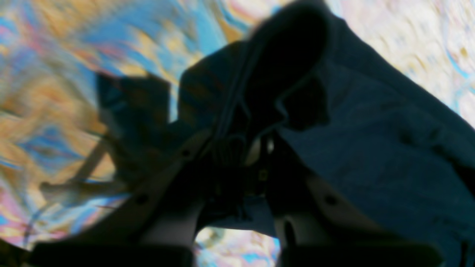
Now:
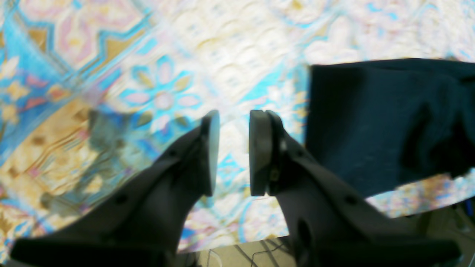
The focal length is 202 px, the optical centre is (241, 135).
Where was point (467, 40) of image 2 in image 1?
out of view
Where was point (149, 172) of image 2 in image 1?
on the gripper
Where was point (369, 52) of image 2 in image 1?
out of view
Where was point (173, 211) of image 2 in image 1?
on the gripper
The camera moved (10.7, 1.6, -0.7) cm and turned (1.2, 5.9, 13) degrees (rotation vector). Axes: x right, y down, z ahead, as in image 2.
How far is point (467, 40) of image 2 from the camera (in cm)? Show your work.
In image 1: out of view, so can't triangulate
Depth by eye: about 32.3 cm
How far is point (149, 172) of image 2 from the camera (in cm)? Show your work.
In image 1: it moves with the camera, so can't triangulate
Depth by eye: about 7.5 cm
